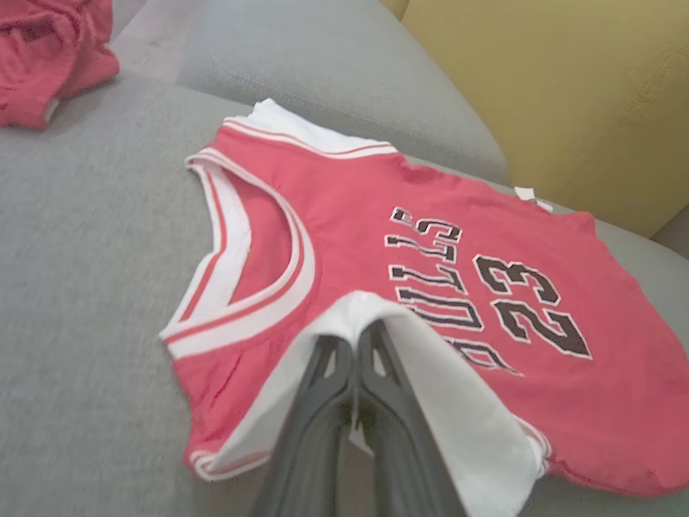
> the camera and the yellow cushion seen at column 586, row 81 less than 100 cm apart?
yep
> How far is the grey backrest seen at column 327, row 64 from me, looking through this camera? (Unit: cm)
64.6 cm
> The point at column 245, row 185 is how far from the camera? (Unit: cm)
28.7 cm
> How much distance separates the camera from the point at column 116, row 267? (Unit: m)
0.205 m
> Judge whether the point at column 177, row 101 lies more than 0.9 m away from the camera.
nope
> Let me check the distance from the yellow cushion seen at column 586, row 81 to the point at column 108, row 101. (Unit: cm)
71.0 cm
